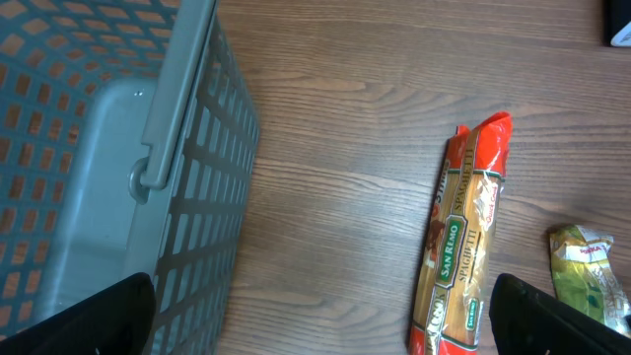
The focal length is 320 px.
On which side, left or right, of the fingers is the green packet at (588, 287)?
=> Right.
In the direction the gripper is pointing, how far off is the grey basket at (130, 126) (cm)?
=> 35.9cm.
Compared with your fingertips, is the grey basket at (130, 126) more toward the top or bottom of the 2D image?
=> Top.
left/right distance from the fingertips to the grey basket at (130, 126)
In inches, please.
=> 10.3in left.
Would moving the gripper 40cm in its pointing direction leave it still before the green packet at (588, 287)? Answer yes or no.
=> No.
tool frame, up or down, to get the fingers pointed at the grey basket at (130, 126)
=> Down.
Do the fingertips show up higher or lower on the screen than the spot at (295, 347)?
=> Higher.
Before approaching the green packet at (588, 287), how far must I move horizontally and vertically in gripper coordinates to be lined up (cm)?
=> 29.0cm right / 18.2cm down.
